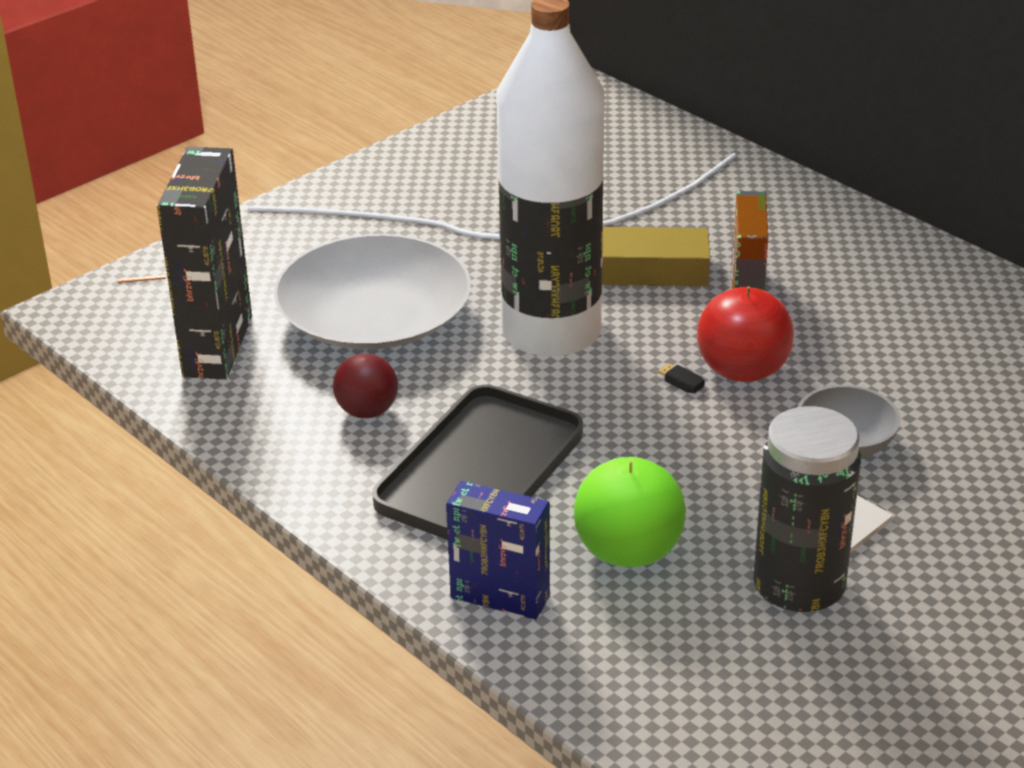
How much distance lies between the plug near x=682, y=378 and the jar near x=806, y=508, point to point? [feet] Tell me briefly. Around 1.0 feet, point to point.
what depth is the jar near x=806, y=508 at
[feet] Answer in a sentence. I'd say 4.4 feet.
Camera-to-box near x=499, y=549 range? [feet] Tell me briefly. Looks like 4.5 feet.
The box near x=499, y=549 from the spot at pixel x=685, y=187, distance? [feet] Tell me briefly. Close to 2.0 feet.
